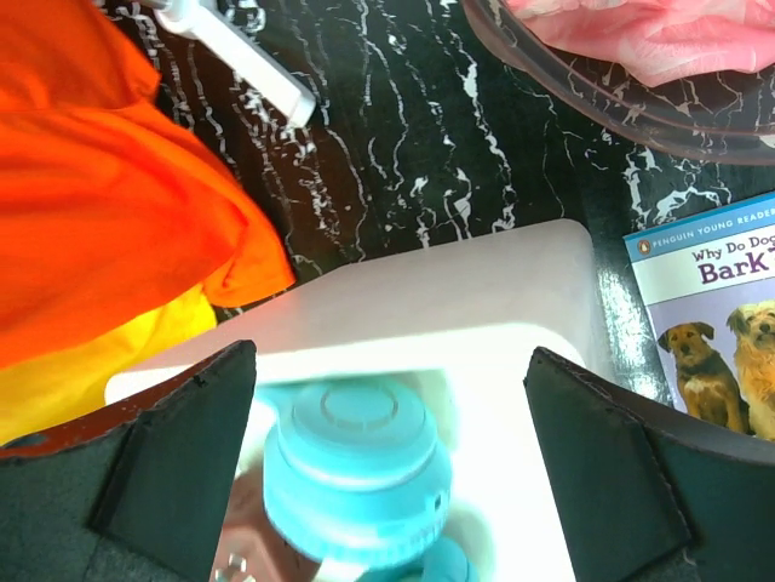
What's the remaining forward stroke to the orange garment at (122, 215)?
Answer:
It's 10.4 in.
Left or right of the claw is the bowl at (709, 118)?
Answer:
It's right for the bowl at (709, 118).
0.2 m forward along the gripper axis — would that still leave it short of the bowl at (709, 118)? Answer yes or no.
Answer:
yes
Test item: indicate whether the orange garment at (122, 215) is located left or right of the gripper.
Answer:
My answer: left.
